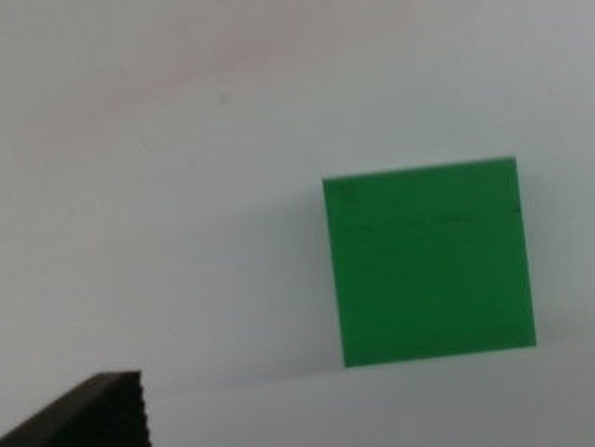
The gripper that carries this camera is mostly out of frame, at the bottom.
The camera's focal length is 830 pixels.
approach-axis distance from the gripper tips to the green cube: 102 mm
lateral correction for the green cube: left by 4 mm
